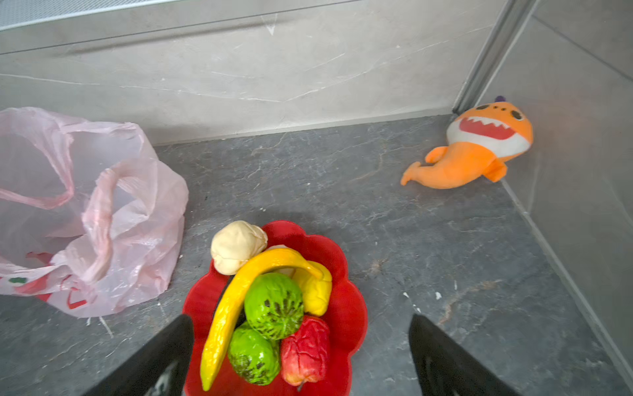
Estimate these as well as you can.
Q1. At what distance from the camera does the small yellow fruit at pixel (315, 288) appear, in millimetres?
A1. 298 millimetres

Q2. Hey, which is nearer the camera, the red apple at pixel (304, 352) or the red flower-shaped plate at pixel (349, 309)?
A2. The red apple

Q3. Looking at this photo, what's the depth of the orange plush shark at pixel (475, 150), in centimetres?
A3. 39.2 centimetres

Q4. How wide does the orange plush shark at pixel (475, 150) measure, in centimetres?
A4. 12.6 centimetres

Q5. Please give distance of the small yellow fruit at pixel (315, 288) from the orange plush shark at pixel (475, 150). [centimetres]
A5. 35.9 centimetres

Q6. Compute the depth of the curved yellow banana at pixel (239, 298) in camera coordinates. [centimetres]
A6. 28.4 centimetres

